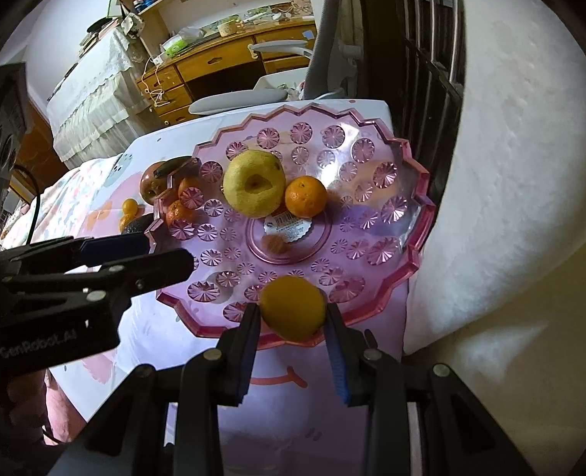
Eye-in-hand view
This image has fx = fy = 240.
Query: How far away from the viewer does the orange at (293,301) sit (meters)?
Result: 0.103
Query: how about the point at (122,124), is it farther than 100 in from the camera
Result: No
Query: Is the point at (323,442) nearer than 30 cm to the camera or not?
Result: Yes
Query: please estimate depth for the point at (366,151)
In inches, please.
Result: 9.2
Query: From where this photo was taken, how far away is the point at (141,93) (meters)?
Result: 1.073
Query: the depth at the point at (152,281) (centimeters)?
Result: 9.5
